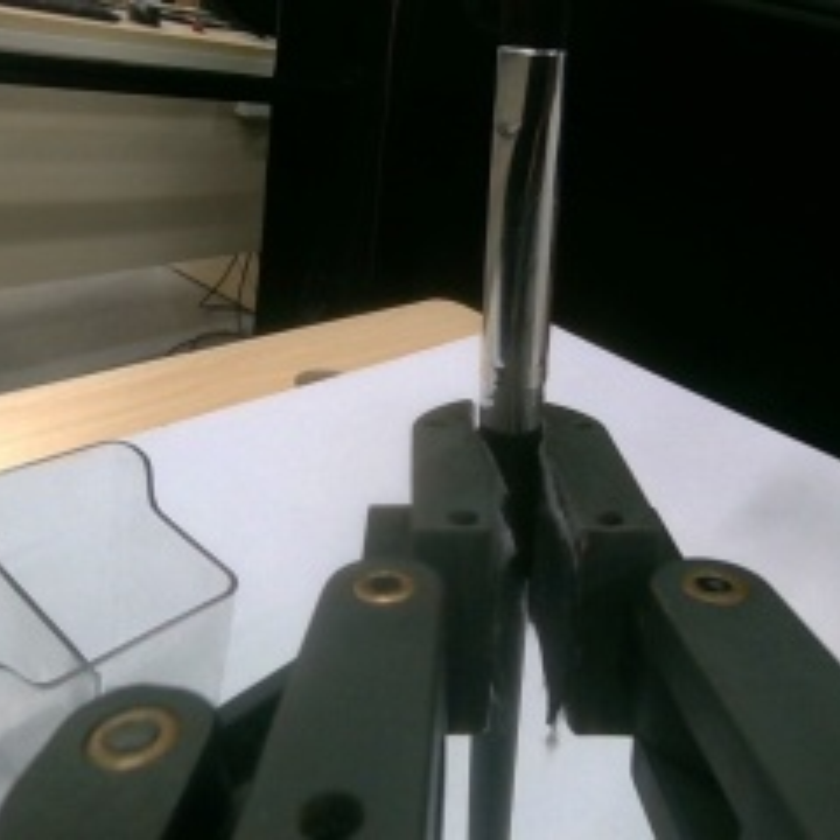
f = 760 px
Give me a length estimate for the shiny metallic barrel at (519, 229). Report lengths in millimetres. 43 mm
